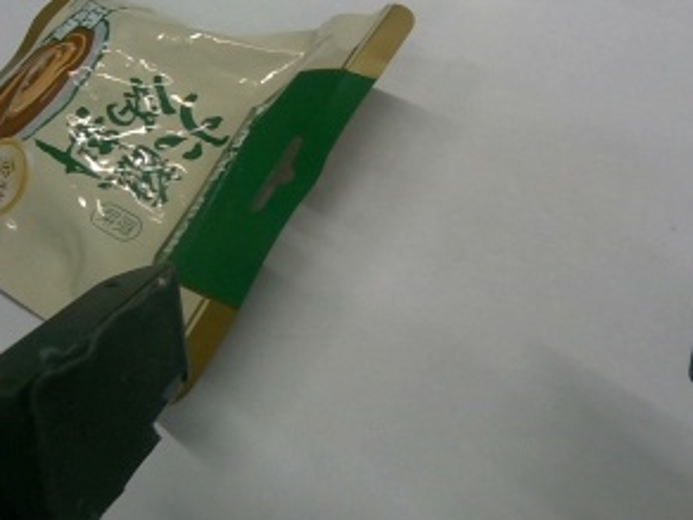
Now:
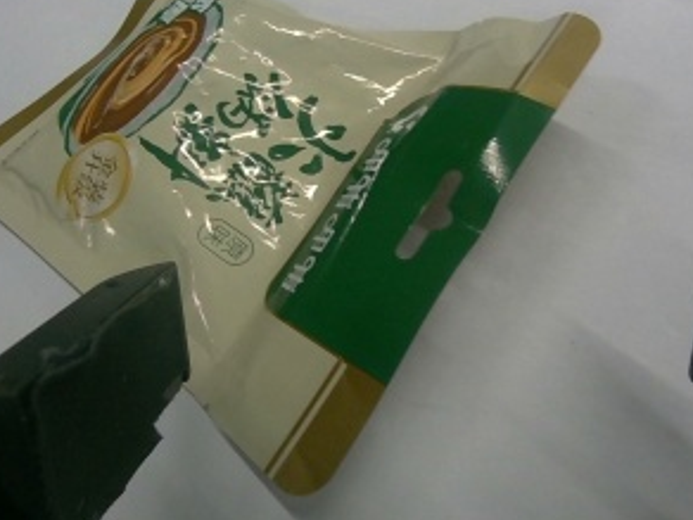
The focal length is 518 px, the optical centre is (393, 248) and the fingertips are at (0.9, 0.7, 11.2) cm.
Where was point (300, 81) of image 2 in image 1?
[180, 82]
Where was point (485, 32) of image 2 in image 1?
[331, 26]
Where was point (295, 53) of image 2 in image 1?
[175, 57]
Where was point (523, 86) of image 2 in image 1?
[351, 64]
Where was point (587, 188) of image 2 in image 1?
[425, 150]
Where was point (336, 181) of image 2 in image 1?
[212, 162]
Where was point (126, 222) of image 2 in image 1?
[27, 214]
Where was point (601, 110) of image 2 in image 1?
[438, 86]
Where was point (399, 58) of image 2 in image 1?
[266, 55]
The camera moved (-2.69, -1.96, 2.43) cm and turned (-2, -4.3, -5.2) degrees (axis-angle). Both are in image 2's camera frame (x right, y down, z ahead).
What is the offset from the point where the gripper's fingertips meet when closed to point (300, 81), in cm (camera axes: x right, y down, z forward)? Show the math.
Same point in image 1: (180, 82)
Lens distortion: small
Without the rotation = (180, 82) rotated by (2, 4.3, 5.2) degrees = (238, 50)
Parallax in x = 238 − 300 = -62 px
Pixels from centre = 238 − 393 = -155 px
Depth = (focal length × move right − pixels from centre × move ahead) ÷ parallax = (518 × (-2.69) − (-155) × 2.43) ÷ (-62) = (-1393.42 − (-376.65)) ÷ (-62) = -1016.77 ÷ (-62) = 16.4 cm
Right of the camera = (x − centre x) × depth ÷ focal length = (300 − 393) × 16.4 ÷ 518 = -2.9 cm
Down from the camera = (y − centre y) × depth ÷ focal length = (81 − 248) × 16.4 ÷ 518 = -5.3 cm
Offset = (right, down, depth) − fingertips = (-2.9, -5.3, 16.4) − (0.9, 0.7, 11.2) = (-3.8, -6.0, 5.2) cm
Between the fingers? no
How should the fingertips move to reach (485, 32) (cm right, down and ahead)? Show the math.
Same point in image 1: (331, 26)
Lens distortion: small
Without the rotation = (331, 26) rotated by (2, 4.3, 5.2) degrees = (391, 2)
Parallax in x = 391 − 485 = -94 px
Pixels from centre = 391 − 393 = -2 px
Depth = (focal length × move right − pixels from centre × move ahead) ÷ parallax = (518 × (-2.69) − (-2) × 2.43) ÷ (-94) = (-1393.42 − (-4.86)) ÷ (-94) = -1388.56 ÷ (-94) = 14.8 cm
Right of the camera = (x − centre x) × depth ÷ focal length = (485 − 393) × 14.8 ÷ 518 = 2.6 cm
Down from the camera = (y − centre y) × depth ÷ focal length = (32 − 248) × 14.8 ÷ 518 = -6.2 cm
Offset = (right, down, depth) − fingertips = (2.6, -6.2, 14.8) − (0.9, 0.7, 11.2) = (1.7, -6.9, 3.6) cm
Between the fingers? no
